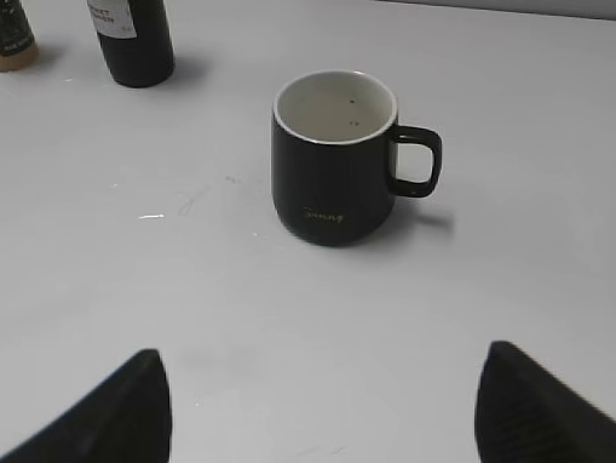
### What is the remaining forward travel for the fingers to reach the mug? Give it in cm. Answer in JSON.
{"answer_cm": 26.0}

### how far left-right is the mug relative to the hand
Give it in cm. Answer in JSON. Positive means left.
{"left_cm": -1.8}

